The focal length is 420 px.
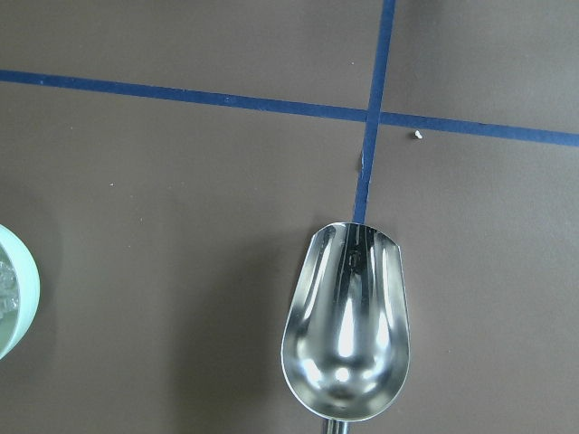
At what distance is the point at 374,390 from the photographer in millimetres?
322

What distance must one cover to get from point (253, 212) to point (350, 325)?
0.123m

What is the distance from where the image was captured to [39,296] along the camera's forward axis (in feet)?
1.172

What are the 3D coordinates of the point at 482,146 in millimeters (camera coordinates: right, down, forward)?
(157, -56, 342)

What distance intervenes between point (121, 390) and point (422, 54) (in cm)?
38.6

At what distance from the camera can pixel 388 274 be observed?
334 mm

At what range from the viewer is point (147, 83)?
359mm

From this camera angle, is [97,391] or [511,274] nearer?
[511,274]

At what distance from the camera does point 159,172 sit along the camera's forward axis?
361 mm

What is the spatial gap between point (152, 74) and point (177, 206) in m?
0.115

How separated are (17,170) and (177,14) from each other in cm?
19.6

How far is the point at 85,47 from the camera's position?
0.361 m

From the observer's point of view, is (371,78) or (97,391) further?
(97,391)

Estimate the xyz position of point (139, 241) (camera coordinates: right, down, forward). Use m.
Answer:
(-0.131, 0.023, 0.365)

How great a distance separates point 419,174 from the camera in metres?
0.346

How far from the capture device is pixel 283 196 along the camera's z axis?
13.96 inches

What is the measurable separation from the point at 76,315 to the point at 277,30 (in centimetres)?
30.3

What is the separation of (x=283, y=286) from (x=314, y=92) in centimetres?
16.5

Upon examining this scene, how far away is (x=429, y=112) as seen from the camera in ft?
1.128

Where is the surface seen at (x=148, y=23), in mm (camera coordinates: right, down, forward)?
(-121, -165, 357)
